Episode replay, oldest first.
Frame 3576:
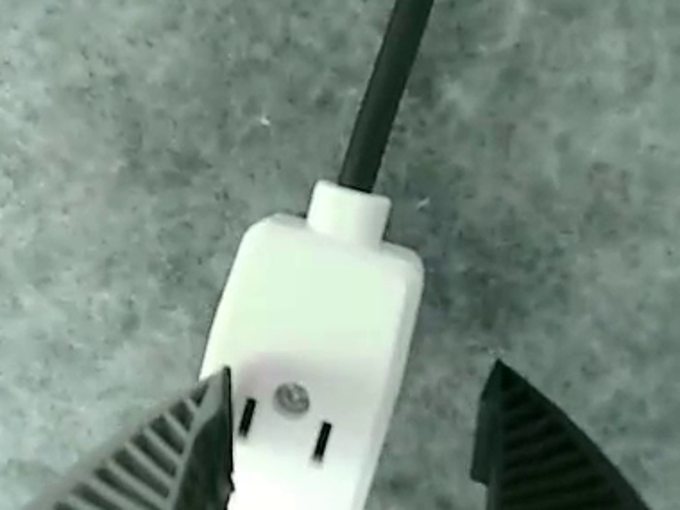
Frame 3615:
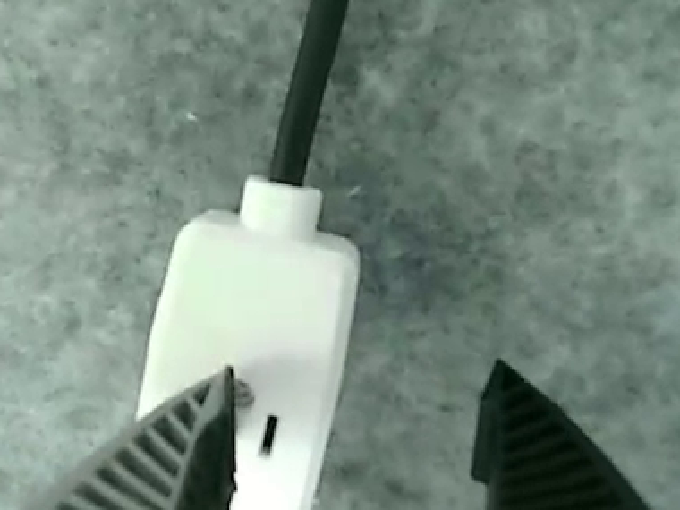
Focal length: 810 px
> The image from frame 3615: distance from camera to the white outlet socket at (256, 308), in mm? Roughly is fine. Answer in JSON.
{"result_mm": 112}
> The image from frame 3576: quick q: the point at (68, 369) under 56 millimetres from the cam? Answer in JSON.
{"result": false}
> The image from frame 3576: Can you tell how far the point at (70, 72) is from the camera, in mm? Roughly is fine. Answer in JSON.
{"result_mm": 116}
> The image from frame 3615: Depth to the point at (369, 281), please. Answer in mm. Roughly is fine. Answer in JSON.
{"result_mm": 120}
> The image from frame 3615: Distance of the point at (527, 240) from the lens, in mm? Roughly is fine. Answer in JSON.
{"result_mm": 117}
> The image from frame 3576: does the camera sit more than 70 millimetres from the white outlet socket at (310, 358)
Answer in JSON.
{"result": true}
